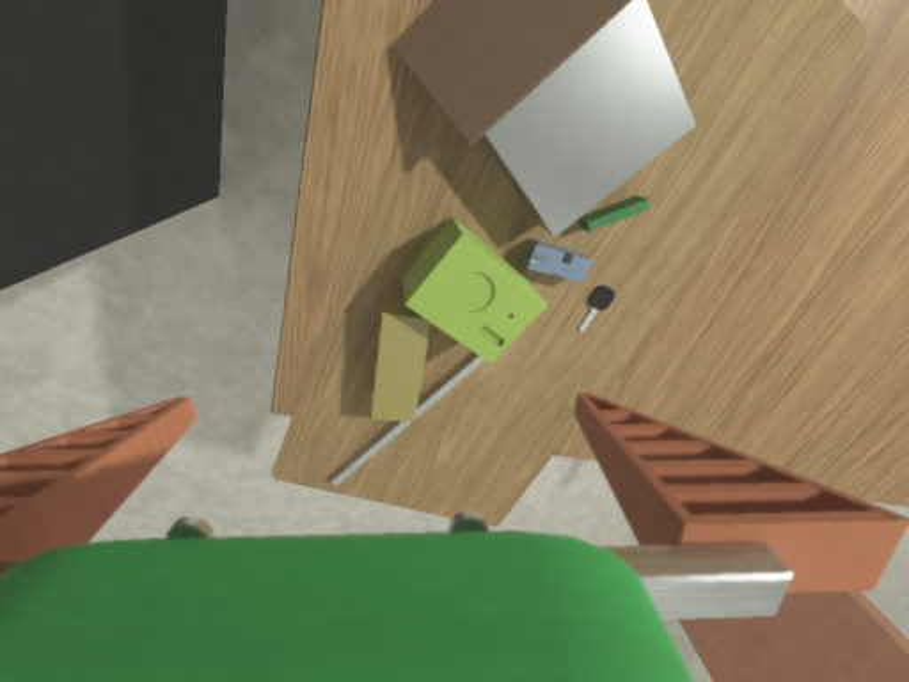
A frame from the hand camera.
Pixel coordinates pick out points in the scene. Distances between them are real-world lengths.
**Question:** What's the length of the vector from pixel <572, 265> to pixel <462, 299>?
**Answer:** about 11.3 centimeters

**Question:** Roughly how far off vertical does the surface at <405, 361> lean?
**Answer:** about 90°

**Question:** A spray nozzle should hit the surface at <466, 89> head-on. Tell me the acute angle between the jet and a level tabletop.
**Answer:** about 59°

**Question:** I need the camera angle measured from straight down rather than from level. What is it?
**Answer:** about 30°

